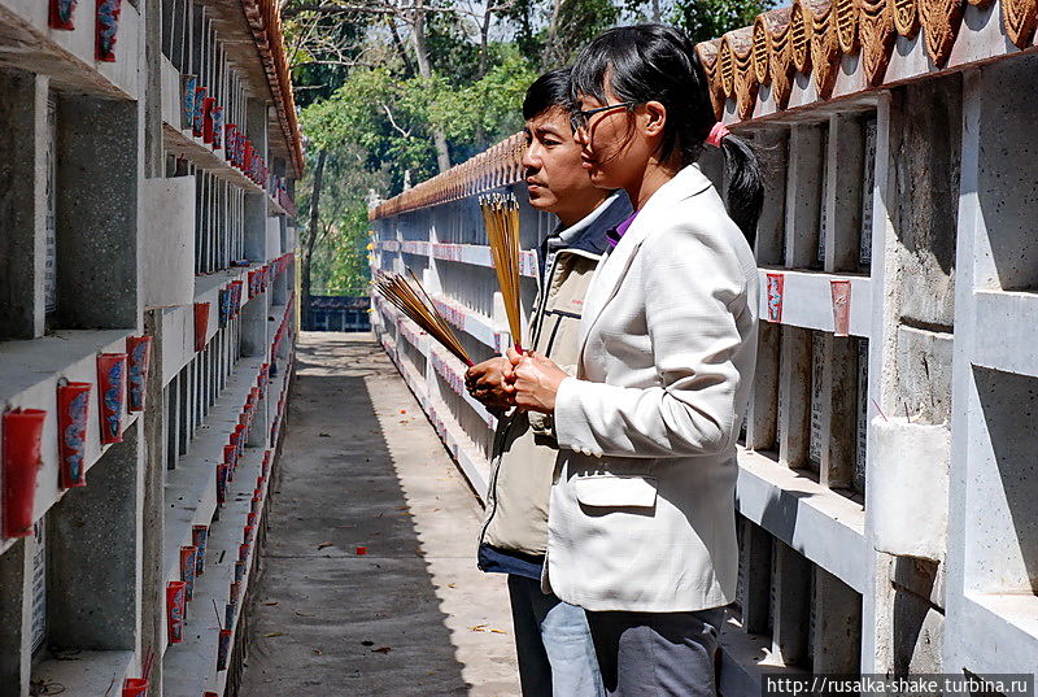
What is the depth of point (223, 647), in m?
4.73
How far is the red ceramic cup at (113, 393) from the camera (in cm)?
246.5
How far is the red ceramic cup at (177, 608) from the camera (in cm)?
383.2
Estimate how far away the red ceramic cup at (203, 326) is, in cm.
455.5
